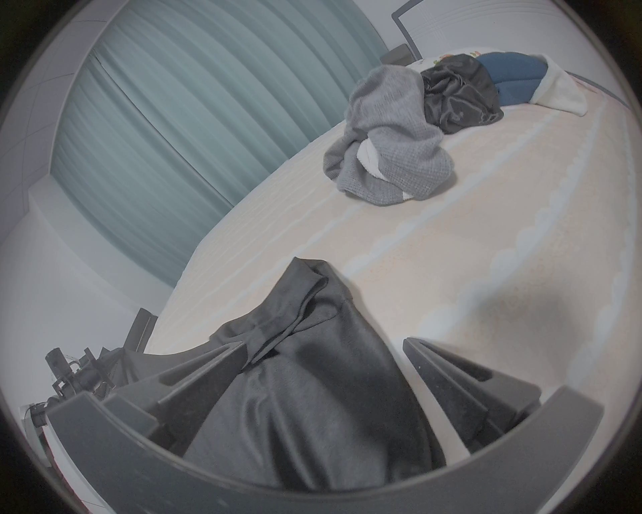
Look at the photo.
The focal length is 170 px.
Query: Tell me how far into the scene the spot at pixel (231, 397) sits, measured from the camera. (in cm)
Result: 12.4 centimetres
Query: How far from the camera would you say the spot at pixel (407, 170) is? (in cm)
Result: 13.6 centimetres
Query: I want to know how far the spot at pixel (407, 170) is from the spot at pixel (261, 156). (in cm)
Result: 136.9 centimetres
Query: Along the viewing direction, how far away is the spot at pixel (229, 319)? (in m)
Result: 0.216 metres
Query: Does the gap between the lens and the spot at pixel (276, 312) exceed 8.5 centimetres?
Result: Yes
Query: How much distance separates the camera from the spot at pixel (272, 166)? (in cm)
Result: 124.1 centimetres
